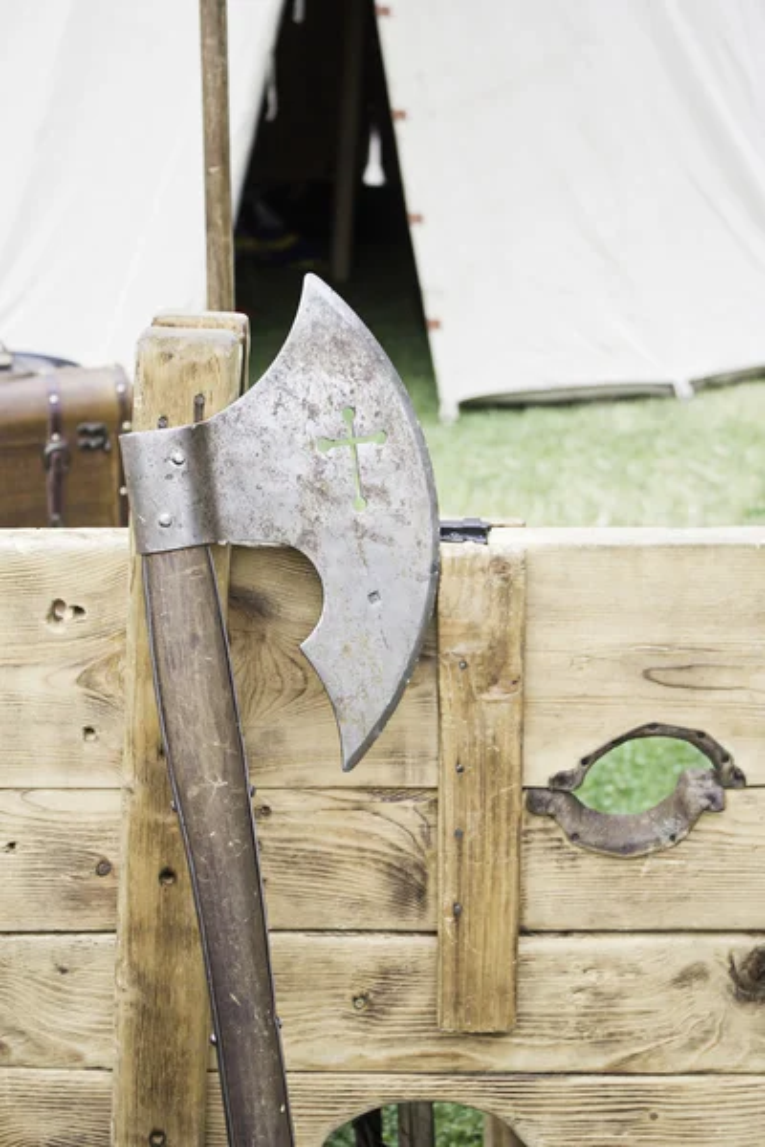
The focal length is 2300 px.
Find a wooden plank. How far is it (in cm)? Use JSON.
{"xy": [480, 786], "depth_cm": 175.8}
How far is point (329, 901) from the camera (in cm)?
180.8
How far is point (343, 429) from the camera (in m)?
1.651
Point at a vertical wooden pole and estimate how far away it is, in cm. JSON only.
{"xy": [152, 821], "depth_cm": 173.5}
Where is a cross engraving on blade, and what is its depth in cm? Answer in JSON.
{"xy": [352, 448], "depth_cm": 165.2}
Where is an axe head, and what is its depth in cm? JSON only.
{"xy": [312, 501], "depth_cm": 166.1}
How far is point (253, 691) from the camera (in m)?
1.765
